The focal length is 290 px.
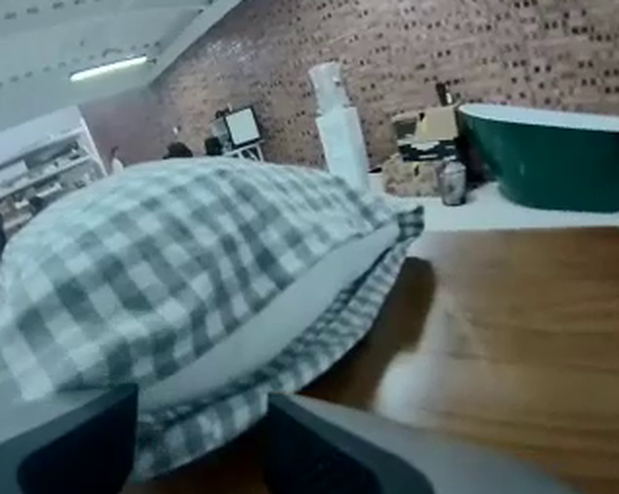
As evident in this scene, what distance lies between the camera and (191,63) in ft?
11.992

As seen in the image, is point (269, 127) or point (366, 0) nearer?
point (366, 0)

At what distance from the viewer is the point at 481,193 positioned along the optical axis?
2.347 meters

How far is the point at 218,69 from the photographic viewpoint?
3.487 metres

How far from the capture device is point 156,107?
4543mm

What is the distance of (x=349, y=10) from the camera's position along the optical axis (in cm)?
240.3

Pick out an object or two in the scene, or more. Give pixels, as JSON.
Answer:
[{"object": "white pillow", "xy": [265, 317]}]

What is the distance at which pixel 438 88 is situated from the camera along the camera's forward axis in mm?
2340

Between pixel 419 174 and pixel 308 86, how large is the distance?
151.9 centimetres

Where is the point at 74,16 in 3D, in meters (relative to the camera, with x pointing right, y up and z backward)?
(-2.182, 2.456, -1.899)

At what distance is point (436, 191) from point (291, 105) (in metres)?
1.862

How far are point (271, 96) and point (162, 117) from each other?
100.56 inches

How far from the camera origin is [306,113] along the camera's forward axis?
319.8 centimetres

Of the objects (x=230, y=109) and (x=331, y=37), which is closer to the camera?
(x=331, y=37)

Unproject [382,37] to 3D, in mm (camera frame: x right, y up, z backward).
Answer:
(756, 1819, -2413)

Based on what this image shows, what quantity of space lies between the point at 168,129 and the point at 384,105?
3.793 metres

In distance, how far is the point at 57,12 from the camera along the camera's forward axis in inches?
68.73
